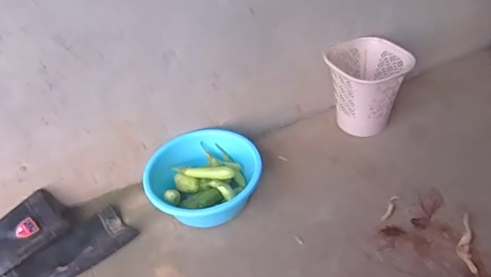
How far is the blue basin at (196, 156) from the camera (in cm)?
139.3
